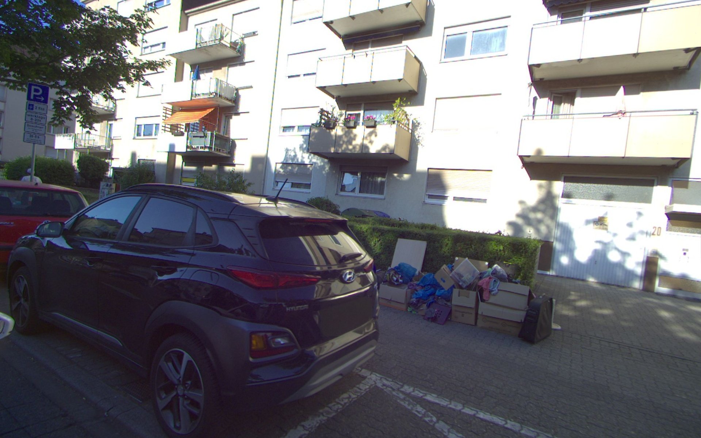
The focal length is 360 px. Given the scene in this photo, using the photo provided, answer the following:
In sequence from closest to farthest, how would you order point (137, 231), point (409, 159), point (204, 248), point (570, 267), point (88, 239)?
point (204, 248), point (137, 231), point (88, 239), point (570, 267), point (409, 159)

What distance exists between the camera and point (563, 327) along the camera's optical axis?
5.74 meters

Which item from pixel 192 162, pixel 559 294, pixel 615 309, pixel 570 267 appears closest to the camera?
pixel 615 309

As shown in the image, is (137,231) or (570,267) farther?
(570,267)

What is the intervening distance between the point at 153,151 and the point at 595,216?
79.8 ft

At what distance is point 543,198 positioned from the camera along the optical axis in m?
12.2

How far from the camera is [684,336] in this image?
6046mm

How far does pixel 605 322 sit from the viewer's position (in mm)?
6383

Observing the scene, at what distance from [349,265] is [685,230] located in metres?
12.4

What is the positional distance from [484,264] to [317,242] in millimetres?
4353

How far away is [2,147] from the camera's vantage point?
131ft

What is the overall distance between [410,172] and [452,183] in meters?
1.79

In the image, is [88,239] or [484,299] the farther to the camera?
[484,299]

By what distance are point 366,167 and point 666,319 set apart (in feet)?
37.2

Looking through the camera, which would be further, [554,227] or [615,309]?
[554,227]

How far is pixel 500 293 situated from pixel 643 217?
28.9 feet

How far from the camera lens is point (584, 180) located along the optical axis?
38.2 ft

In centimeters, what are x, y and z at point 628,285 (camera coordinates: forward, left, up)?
(1109, -849, -168)

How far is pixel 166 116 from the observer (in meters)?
22.8

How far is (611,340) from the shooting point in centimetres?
530

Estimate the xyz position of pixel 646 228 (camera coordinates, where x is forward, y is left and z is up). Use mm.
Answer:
(10869, -8873, 13)

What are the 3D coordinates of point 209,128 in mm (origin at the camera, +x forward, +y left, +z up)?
(21272, 8427, 5716)

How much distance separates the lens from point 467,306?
539 cm
